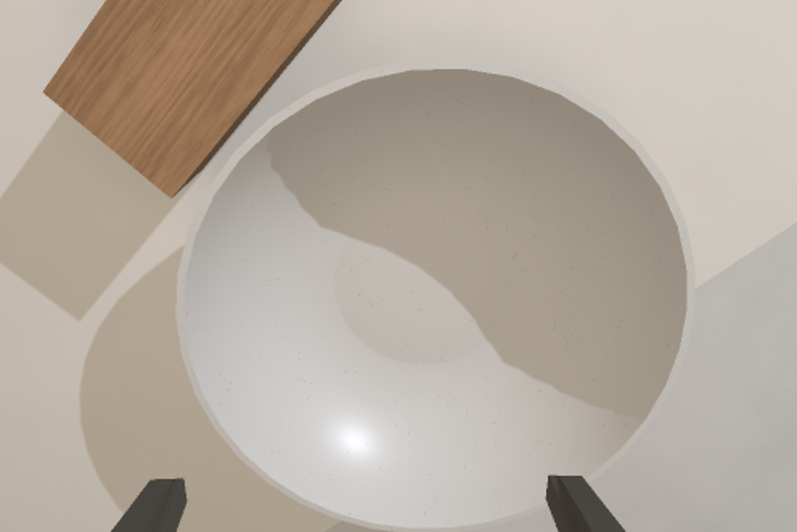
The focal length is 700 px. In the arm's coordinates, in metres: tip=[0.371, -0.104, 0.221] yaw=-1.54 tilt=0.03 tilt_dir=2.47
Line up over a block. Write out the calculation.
Block: at (190, 50)
Spot straight below the gripper: (372, 251)
Gap right in the image ~ -0.057 m
Gap up in the image ~ 0.084 m
Image right, in the arm's axes = (cos(yaw), sin(yaw)) = (cos(-1.54), sin(-1.54)) = (0.031, -1.000)
Image up, in the arm's axes = (-sin(yaw), cos(yaw)) = (1.000, 0.031)
Move = gap right * image right + gap up * image up = -0.057 * (0.031, -1.000) + 0.084 * (1.000, 0.031) = (0.082, 0.060) m
New position = tip + move = (0.371, -0.104) + (0.082, 0.060) = (0.453, -0.044) m
Distance to move = sqrt(0.082**2 + 0.060**2) = 0.102 m
Lined up before the move (within 0.02 m)? 0.102 >= 0.02, so no
